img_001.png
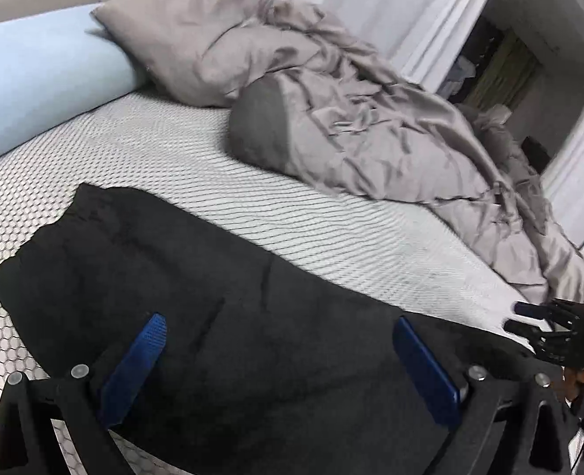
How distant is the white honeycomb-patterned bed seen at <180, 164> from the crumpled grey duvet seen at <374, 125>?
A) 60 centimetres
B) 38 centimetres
B
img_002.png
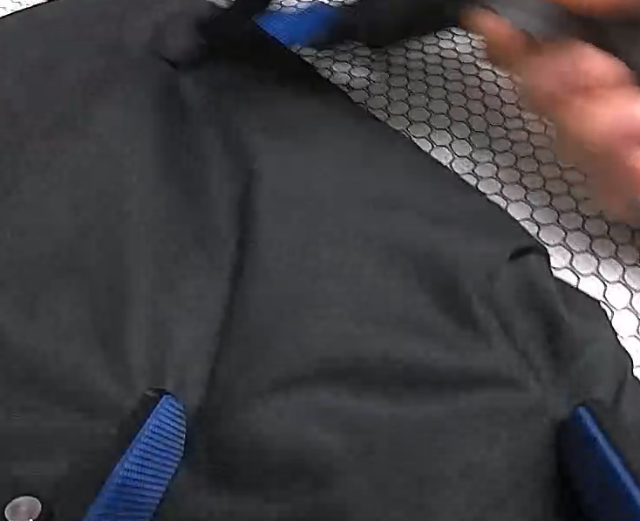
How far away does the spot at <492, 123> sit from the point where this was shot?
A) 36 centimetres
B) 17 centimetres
B
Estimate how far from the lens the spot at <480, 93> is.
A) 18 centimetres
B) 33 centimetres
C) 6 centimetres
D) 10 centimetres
A
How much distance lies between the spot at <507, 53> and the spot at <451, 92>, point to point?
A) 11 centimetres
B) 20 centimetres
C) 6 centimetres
C
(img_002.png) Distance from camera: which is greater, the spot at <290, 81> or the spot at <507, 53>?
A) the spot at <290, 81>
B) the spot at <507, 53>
A
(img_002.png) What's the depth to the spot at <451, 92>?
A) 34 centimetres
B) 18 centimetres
B
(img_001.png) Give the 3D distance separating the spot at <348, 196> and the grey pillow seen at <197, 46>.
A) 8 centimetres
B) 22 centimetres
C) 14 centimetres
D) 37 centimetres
D
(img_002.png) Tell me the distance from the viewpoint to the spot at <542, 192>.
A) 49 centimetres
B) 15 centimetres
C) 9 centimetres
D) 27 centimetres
B
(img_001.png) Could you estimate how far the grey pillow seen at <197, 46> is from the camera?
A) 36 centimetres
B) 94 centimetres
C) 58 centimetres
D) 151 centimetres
A
